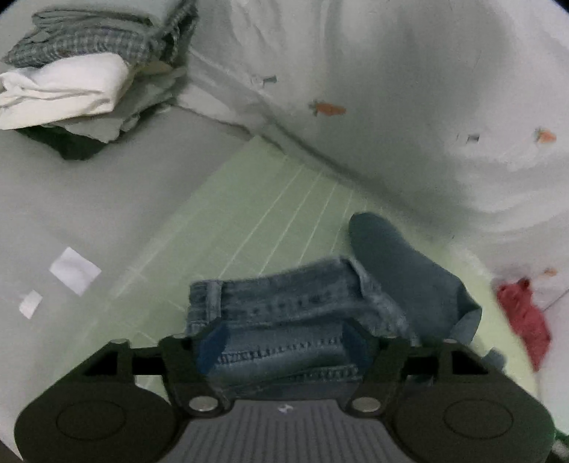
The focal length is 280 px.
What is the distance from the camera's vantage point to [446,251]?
24.69 inches

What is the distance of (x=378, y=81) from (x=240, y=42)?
251 mm

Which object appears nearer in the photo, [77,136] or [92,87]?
[92,87]

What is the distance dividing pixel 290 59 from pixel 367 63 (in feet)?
0.435

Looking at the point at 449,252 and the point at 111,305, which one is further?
the point at 449,252

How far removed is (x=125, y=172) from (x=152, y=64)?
0.735 feet

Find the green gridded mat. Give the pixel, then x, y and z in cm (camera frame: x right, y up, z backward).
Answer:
(270, 212), at (-2.1, 3.0, -41.8)

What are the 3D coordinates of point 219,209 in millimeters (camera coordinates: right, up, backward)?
(-90, 31, -372)

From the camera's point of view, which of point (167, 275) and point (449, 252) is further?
point (449, 252)

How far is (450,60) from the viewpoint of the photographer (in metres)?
0.320

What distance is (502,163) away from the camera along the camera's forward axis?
0.421 metres

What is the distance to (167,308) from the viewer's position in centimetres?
25.1

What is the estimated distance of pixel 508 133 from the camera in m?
0.364

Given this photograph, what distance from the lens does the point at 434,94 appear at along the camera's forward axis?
377 mm

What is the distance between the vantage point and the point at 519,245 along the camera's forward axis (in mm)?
546

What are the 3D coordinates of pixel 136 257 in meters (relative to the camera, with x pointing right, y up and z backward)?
(-0.164, -0.025, -0.271)

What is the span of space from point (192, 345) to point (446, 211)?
620mm

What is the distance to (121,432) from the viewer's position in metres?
0.039
